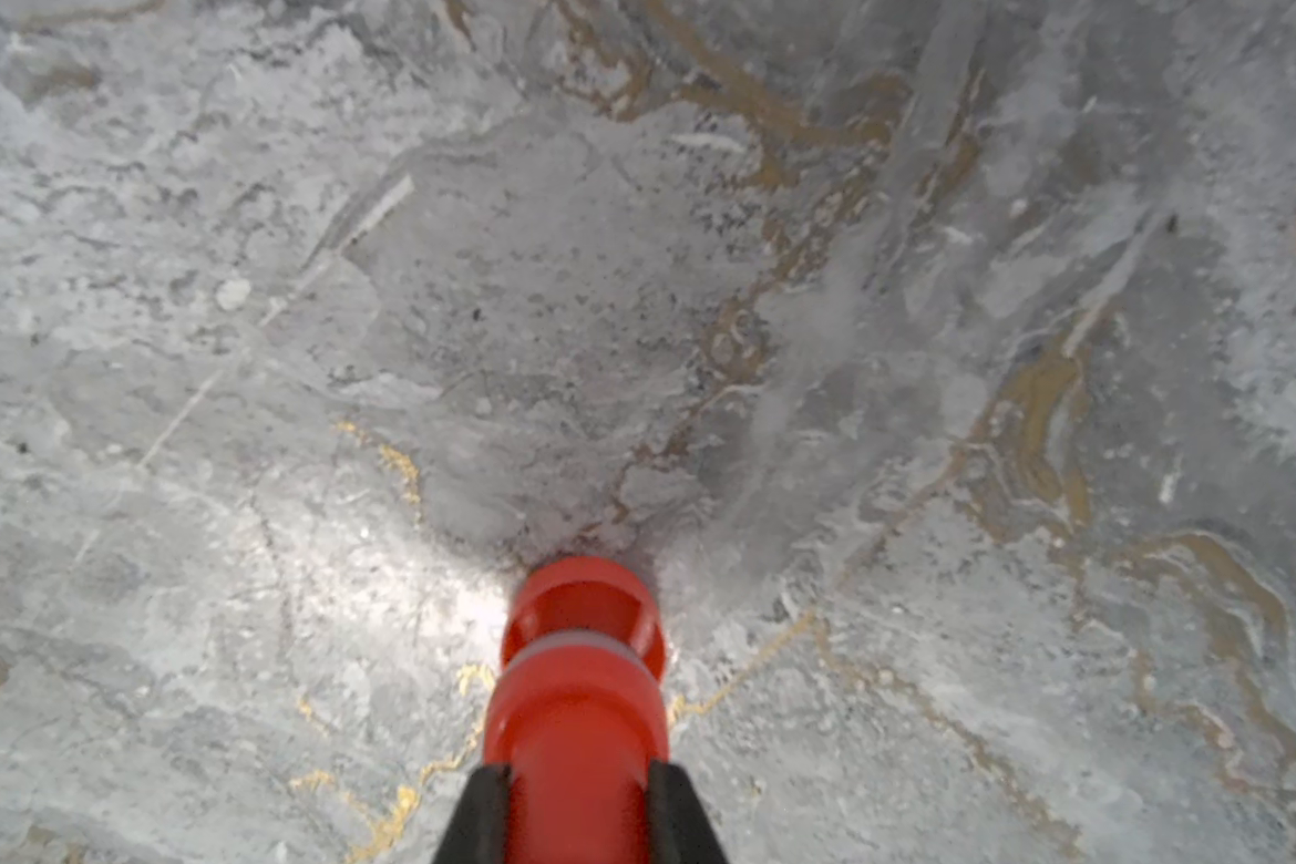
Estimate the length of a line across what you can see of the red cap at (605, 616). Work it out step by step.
Physical span ≈ 2.3 cm
Opposite edges: (510, 610), (660, 621)
Span in pixels = √((660 - 510)² + (621 - 610)²) = 150 px
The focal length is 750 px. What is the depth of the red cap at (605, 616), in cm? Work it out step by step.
Distance from the camera = focal length × physical span / span in pixels = 750 × 2.3 / 150 = 11.5 cm
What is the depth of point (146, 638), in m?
0.12
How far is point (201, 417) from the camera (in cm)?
11.4
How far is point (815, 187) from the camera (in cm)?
10.8
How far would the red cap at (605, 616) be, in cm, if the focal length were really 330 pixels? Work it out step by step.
Distance from the camera = focal length × physical span / span in pixels = 330 × 2.3 / 150 = 5.1 cm
